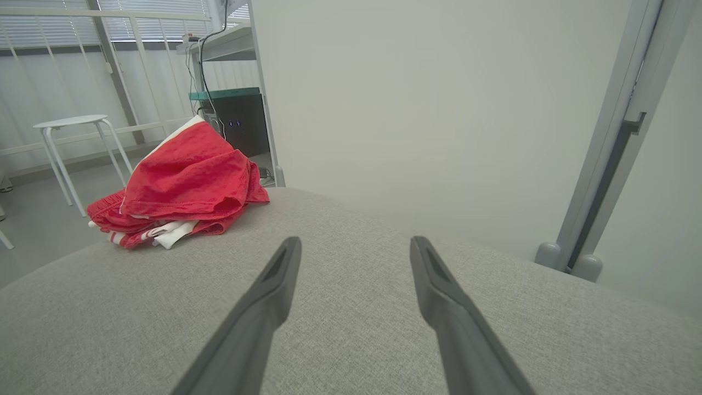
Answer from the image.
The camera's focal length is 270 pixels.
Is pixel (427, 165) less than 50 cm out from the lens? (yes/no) No
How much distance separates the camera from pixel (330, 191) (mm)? 957 mm
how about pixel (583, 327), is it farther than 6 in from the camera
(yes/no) Yes
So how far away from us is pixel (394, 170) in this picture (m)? 0.744 m
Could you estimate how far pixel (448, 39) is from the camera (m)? 0.533 m
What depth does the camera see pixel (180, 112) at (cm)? 263.3 cm
